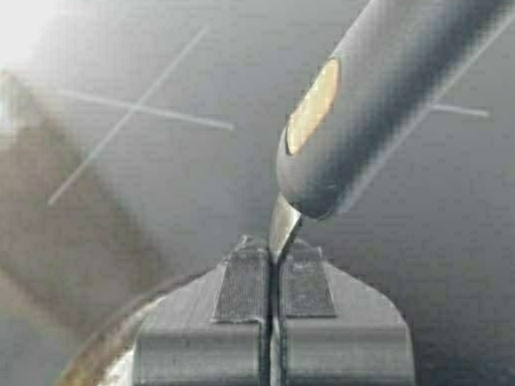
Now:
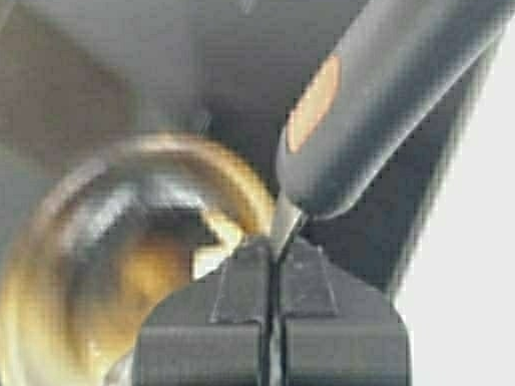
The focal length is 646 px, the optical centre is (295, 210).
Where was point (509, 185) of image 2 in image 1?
out of view
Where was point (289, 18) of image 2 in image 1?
[419, 165]
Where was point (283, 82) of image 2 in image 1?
[410, 223]
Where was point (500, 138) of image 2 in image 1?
out of view
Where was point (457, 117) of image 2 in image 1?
out of view
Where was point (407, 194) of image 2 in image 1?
out of view
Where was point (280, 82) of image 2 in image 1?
[406, 223]
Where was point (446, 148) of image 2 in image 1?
out of view
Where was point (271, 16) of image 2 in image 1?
[399, 161]
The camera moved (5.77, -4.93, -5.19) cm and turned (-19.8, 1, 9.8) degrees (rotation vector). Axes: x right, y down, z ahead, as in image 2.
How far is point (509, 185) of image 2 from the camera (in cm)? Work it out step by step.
Same point in image 1: out of view, so can't triangulate
Depth by eye ≈ 34.3 cm
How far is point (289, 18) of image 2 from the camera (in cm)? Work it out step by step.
Same point in image 1: (419, 165)
Lens distortion: small
Without the rotation = (419, 165) rotated by (19.8, -1, -9.8) degrees = (388, -96)
Shift in y = -96 - 18 = -114 px
Pixels from centre = -96 - 210 = -306 px
Depth = (focal length · move down - pixels from centre · move ahead) / shift = (646 · (-4.93) - (-306) · (-5.19)) / (-114) = (-3184.78 - 1588.14) / (-114) = -4772.92 / (-114) = 41.9 cm
